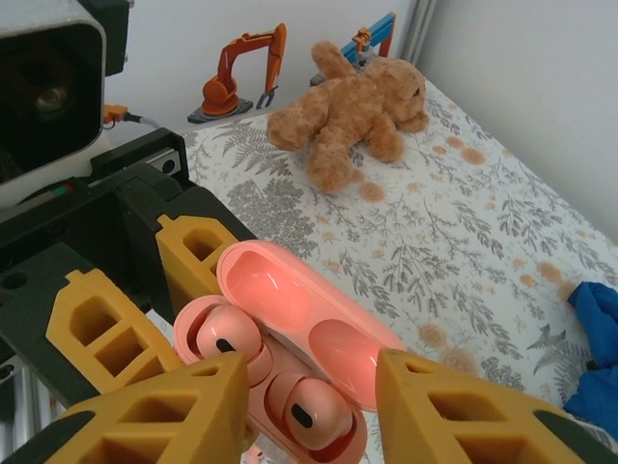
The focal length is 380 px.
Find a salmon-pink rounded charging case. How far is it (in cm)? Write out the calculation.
Position in the image: (265, 280)
Endpoints: (249, 410), (341, 292)
Apparent span = √((341 - 249)² + (410 - 292)²) = 150 px
True span ≈ 3.8 cm
Depth = focal length × true span / apparent span = 380 × 3.8 / 150 = 9.6 cm
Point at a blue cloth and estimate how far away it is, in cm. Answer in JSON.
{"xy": [593, 403], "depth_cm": 37.7}
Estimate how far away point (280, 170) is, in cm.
57.5
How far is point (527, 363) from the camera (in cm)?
42.1
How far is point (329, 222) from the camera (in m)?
0.52
